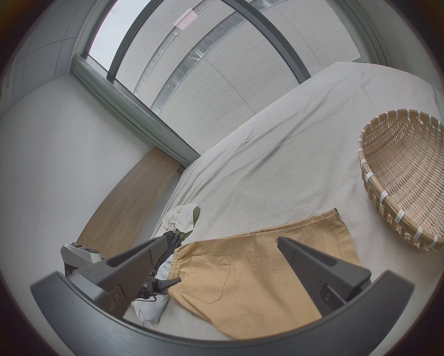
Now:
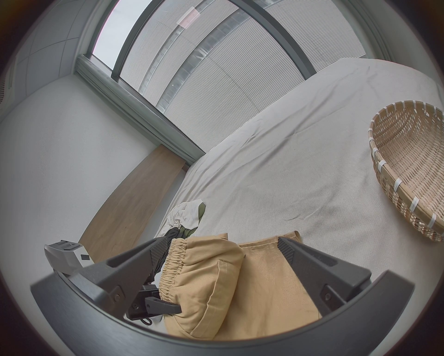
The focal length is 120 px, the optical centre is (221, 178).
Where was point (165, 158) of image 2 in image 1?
[160, 160]
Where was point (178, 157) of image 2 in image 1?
[173, 160]
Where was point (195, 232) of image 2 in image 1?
[190, 235]
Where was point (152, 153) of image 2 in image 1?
[147, 155]
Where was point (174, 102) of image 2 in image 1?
[169, 103]
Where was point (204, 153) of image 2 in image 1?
[198, 155]
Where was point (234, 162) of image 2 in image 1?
[228, 166]
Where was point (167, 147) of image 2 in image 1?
[162, 150]
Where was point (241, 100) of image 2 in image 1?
[235, 104]
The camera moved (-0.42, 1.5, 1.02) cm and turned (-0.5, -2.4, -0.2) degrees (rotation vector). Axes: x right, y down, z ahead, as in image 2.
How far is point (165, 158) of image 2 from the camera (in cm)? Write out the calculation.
Same point in image 1: (160, 160)
Lens distortion: too large to triangulate
Depth ≈ 130.9 cm
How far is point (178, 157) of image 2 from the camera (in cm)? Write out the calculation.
Same point in image 1: (173, 160)
Lens distortion: small
With the camera's turn undone = (173, 160) rotated by (0.5, 2.4, 0.2) degrees = (179, 159)
Parallax in y = 159 - 157 = 2 px, too small to triangulate
Depth ≈ 143.7 cm
